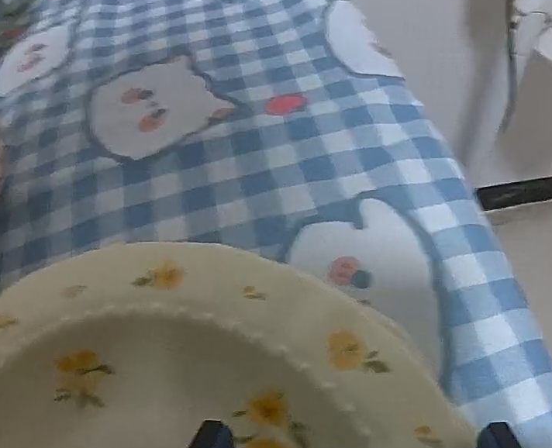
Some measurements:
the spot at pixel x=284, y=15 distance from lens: 0.328 meters
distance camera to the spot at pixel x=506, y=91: 0.560 meters
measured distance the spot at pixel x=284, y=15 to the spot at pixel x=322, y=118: 0.126 meters
